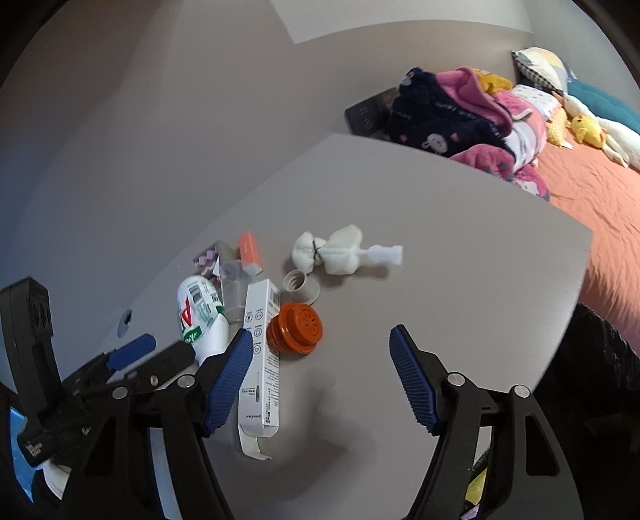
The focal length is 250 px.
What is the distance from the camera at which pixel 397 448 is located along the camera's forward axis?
0.441 feet

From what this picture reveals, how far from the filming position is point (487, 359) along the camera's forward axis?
5.68 inches

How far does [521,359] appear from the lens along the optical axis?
0.429 ft

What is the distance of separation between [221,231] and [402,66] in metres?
0.589

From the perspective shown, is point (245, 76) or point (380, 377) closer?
point (380, 377)

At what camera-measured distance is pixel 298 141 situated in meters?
0.436

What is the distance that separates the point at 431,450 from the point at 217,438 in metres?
0.190

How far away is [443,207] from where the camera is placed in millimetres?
243

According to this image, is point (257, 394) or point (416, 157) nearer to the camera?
point (257, 394)

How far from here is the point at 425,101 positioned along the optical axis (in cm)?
36.8

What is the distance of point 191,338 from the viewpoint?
231 millimetres

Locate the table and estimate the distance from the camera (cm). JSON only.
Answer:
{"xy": [460, 280], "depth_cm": 19.1}

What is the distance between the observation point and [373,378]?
174mm

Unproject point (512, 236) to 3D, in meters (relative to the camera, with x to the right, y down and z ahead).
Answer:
(0.190, -0.033, 0.189)

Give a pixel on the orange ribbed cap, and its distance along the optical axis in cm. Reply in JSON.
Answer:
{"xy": [296, 328], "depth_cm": 18.1}

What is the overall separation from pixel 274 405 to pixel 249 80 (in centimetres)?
46.5

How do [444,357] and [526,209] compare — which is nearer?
[444,357]

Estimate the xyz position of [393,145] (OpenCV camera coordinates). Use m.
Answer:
(0.120, -0.203, 0.357)

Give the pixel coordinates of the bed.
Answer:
(592, 208)

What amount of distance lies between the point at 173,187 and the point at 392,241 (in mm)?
360
